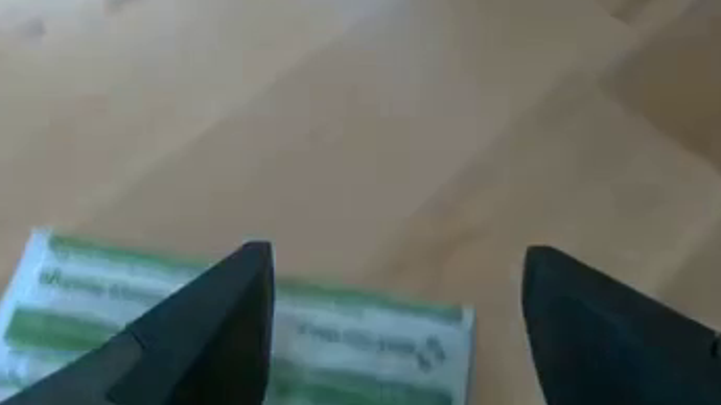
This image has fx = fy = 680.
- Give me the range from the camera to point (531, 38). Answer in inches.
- ~6.3 inches
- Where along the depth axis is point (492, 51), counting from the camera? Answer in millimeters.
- ~158 millimeters
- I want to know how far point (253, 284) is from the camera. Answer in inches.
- ~3.5 inches
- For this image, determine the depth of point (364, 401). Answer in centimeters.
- ~12.0 centimeters
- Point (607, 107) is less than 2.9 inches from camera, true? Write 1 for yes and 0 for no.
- 0
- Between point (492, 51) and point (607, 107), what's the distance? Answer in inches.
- ~1.1 inches
